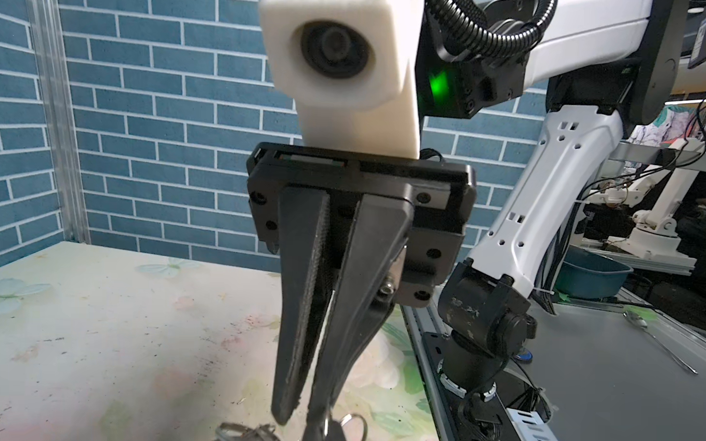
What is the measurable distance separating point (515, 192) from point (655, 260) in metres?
0.986

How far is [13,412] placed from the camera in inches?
10.82

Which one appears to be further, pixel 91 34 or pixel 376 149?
pixel 91 34

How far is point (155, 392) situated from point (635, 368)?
2.330 ft

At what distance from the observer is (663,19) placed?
30.6 centimetres

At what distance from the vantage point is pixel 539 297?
0.701 meters

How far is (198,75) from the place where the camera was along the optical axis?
611mm

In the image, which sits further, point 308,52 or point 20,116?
point 20,116

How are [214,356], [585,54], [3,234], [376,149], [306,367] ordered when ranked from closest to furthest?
[306,367] → [376,149] → [585,54] → [214,356] → [3,234]

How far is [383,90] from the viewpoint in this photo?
0.084 meters

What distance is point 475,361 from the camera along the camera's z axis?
38.0 centimetres

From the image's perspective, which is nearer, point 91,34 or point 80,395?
point 80,395

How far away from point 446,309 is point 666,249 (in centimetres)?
109.1

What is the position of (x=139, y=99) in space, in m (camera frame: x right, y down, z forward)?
(-0.426, -0.222, 0.623)

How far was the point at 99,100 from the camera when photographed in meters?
0.622

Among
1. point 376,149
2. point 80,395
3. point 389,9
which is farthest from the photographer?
point 80,395

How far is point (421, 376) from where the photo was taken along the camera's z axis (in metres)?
0.445

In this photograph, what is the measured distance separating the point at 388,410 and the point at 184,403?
0.230 m

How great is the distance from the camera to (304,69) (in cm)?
8.2

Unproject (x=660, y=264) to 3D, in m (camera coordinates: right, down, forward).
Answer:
(0.901, 0.126, 1.055)

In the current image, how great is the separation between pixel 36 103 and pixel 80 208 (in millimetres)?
204

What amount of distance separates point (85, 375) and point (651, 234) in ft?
4.688

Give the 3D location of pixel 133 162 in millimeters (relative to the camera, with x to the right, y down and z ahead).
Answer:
(-468, -115, 655)
